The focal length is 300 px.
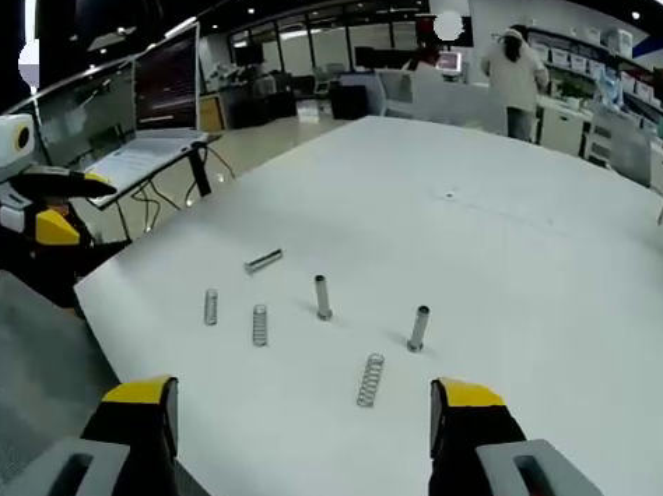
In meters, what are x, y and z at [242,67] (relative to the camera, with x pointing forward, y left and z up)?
(4.501, 1.516, 3.308)

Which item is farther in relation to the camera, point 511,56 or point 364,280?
point 511,56

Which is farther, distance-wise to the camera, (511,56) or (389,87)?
(389,87)

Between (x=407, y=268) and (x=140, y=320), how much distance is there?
1.226 ft

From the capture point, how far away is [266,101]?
4.725 meters

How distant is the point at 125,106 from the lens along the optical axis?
168.52 inches

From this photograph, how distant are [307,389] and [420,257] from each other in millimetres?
238

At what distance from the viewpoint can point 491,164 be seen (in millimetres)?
677

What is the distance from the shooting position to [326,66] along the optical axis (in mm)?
5021

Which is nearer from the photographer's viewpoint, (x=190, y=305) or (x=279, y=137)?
(x=190, y=305)

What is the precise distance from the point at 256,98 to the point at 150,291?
5104 millimetres

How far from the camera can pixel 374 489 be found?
0.579 ft

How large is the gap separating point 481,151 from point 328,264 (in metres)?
0.648

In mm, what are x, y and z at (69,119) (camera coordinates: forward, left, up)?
(3548, 4849, 2536)

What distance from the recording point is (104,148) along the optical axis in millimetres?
4247

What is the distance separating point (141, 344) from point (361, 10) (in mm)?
6420

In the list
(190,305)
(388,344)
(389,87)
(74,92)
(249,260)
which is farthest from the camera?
(74,92)

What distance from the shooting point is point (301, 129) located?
4.147m

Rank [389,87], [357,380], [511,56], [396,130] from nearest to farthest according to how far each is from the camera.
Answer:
[357,380]
[396,130]
[511,56]
[389,87]

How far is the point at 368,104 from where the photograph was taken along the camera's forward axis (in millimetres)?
4285

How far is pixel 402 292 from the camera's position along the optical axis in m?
0.354

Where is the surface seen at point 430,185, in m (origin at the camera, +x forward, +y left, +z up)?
(0.586, -0.207, 0.130)

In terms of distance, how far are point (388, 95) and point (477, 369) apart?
8.827 ft
